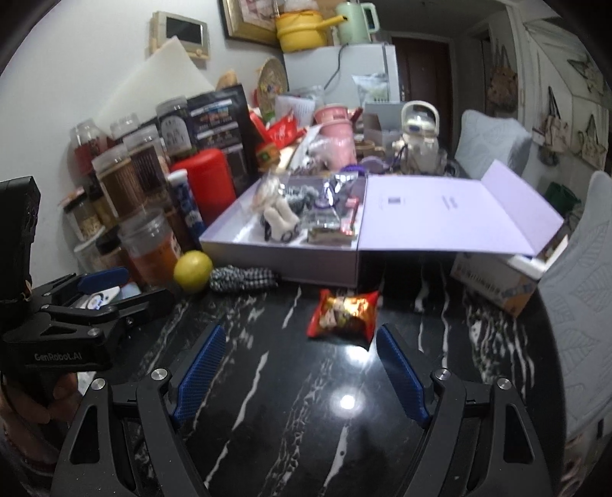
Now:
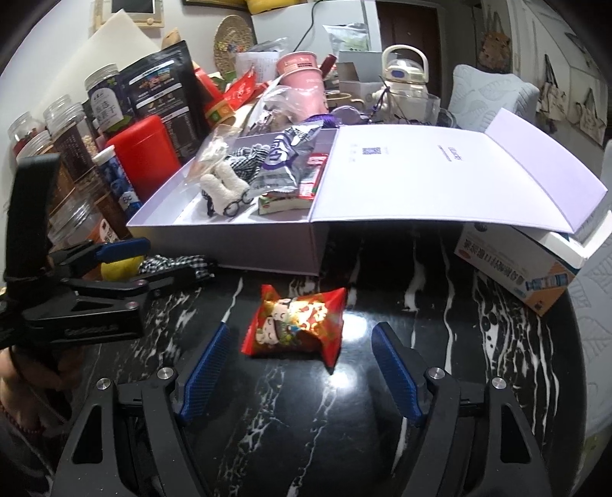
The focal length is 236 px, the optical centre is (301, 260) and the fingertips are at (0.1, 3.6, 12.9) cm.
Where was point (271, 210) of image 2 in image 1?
[318, 240]
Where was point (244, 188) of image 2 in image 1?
[296, 221]
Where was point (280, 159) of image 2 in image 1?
[328, 203]
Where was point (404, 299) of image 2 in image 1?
[414, 303]
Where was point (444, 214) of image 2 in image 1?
[443, 246]
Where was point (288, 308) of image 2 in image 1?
[343, 302]
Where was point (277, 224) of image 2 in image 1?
[327, 250]
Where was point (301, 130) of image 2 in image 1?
[341, 179]
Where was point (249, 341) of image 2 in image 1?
[313, 326]
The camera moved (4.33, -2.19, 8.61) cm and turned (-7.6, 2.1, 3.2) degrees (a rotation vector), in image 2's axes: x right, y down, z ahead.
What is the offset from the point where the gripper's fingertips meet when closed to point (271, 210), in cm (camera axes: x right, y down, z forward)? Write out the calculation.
In image 1: (318, 240)
Lens distortion: small
Corrected for the turn = (318, 240) rotated by (7.6, -2.1, -3.2) degrees = (308, 207)
Shift in x = 308 − 271 = 37 px
Pixels from centre = 308 − 301 = 7 px
Depth = (focal length × move right − pixels from centre × move ahead) / shift = (236 × 4.33 − 7 × 8.61) / 37 = (1021.88 − 60.27) / 37 = 961.61 / 37 = 26.0 cm
Right of the camera ≈ -3.4 cm
Down from the camera ≈ -5.6 cm
From the fingertips = (right, down, depth) − fingertips = (-3.4, -5.6, 26.0) − (0.1, 3.6, 12.9) = (-3.5, -9.2, 13.1) cm
If I closed now, would that point be between the fingertips? no
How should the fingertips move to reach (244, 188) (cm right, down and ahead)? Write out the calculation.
In image 1: (296, 221)
Lens distortion: too large to triangulate
Depth by eye ≈ 26.9 cm
Right of the camera ≈ -6.9 cm
Down from the camera ≈ -8.7 cm
From the fingertips = (right, down, depth) − fingertips = (-6.9, -8.7, 26.9) − (0.1, 3.6, 12.9) = (-7.0, -12.3, 14.0) cm
If I closed now, would that point be between the fingertips? no
